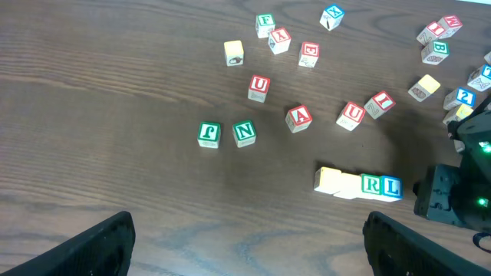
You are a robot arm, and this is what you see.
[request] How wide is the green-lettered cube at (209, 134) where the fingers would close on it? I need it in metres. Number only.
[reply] 0.031
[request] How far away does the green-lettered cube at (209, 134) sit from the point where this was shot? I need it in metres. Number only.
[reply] 0.373
